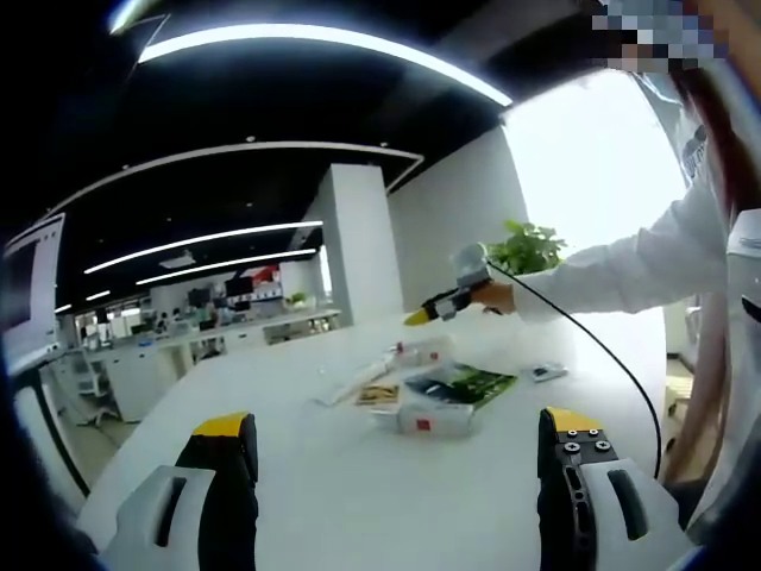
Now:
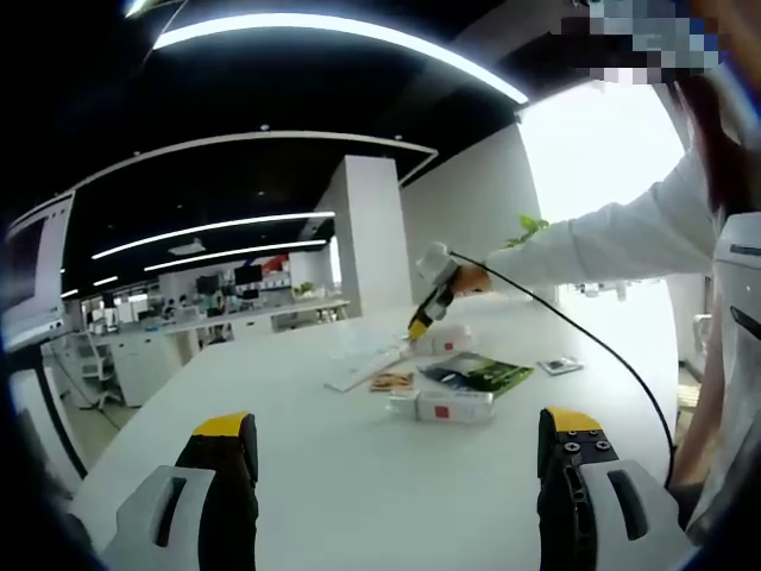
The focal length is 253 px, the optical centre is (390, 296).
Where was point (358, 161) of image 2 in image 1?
[344, 169]
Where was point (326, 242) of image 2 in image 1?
[315, 251]
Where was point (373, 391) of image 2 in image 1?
[360, 405]
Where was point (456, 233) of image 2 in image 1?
[443, 239]
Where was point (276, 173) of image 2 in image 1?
[264, 183]
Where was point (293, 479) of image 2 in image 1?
[284, 491]
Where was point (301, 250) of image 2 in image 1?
[291, 259]
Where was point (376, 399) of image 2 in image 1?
[361, 412]
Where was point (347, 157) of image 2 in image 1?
[333, 166]
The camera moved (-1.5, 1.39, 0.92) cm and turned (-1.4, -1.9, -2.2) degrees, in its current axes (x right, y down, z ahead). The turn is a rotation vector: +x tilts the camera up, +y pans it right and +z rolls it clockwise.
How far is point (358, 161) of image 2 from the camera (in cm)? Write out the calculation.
In image 1: (344, 169)
Lens distortion: too large to triangulate
Estimated depth: about 278.0 cm
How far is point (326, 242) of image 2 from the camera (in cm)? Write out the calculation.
In image 1: (315, 251)
Lens distortion: small
Without the rotation = (315, 251) rotated by (1.4, 1.9, 2.2) degrees = (326, 242)
Parallax in x = 326 - 326 = 0 px, too small to triangulate
Estimated depth: about 453.6 cm
